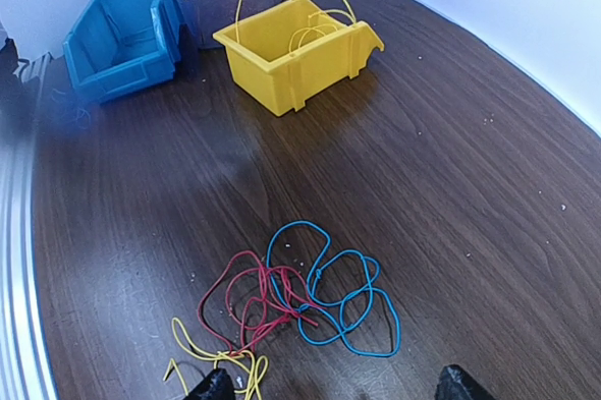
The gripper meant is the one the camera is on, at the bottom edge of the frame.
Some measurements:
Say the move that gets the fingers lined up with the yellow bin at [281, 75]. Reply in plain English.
For the TCP to aim directly at the yellow bin, the required in-plane correction is 53 millimeters to the left and 72 millimeters up.

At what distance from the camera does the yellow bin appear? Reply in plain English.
From the viewpoint of this photo, the yellow bin is 337 millimeters away.

